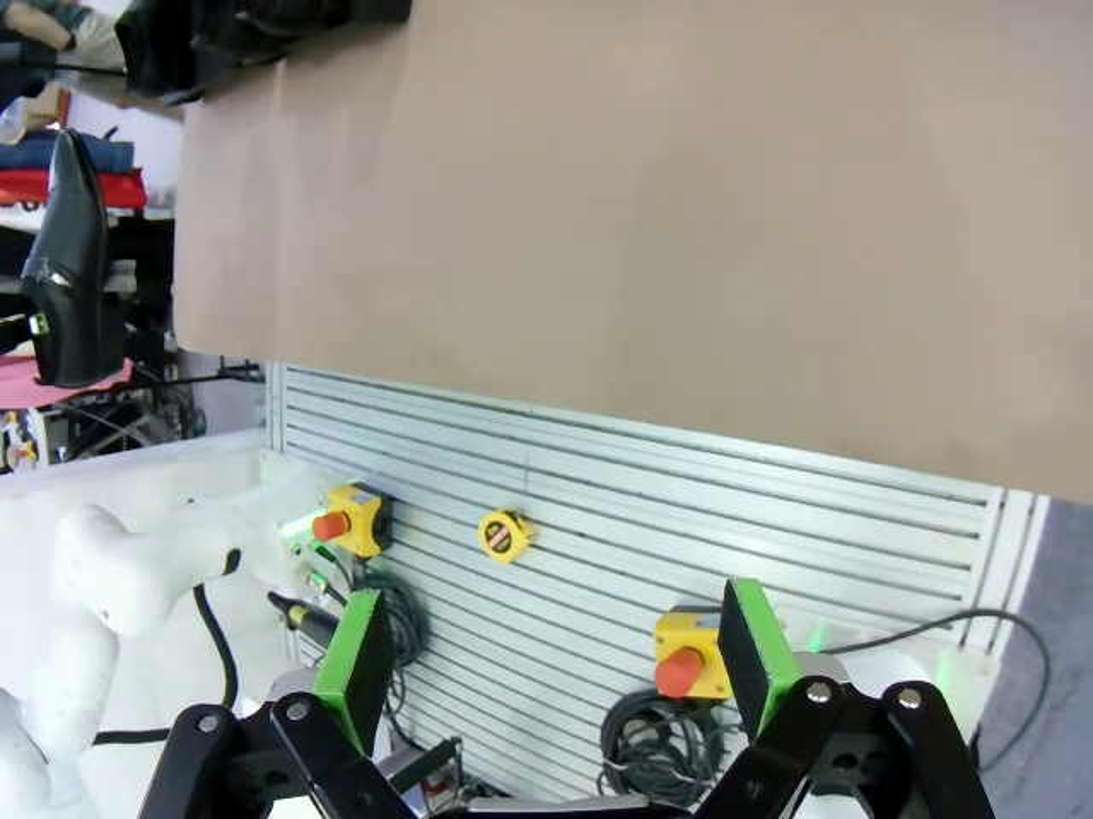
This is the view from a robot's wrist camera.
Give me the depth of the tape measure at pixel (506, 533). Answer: It's 70.1 cm away.
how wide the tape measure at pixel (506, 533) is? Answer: 5.9 cm, roughly.
